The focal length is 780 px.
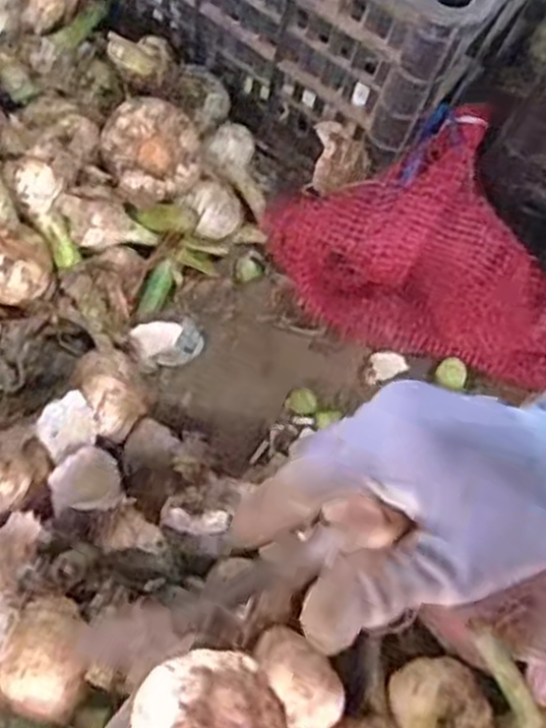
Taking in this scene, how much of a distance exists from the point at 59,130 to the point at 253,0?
0.154m

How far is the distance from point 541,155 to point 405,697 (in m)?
0.334

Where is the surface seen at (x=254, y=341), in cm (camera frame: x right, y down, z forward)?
(-1.4, -2.0, 55.5)

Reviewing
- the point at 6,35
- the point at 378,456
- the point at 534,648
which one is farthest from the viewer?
the point at 6,35

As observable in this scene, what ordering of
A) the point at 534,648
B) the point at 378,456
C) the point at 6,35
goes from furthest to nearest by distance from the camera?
1. the point at 6,35
2. the point at 534,648
3. the point at 378,456

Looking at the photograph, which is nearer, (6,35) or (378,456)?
(378,456)

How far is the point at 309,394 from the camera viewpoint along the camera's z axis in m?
0.541

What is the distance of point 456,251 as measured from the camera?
50.3cm

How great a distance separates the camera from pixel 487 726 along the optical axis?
1.479 ft

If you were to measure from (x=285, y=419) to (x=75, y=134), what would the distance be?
0.235 meters

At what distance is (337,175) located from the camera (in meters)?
0.508

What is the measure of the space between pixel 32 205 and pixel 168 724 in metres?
0.306

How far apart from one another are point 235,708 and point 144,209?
31.9 cm

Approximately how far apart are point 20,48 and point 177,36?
135 millimetres

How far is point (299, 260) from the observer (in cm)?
51.4

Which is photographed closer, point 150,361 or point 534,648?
point 534,648

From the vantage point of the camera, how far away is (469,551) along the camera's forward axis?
285mm

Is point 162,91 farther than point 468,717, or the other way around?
point 162,91

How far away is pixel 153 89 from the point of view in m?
0.518

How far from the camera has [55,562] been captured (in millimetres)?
438

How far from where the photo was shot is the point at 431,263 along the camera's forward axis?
1.654 feet

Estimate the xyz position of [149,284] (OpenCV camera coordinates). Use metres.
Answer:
(-0.088, -0.059, 0.548)

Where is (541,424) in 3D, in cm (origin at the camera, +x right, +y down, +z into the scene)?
(10.1, 2.0, 30.8)
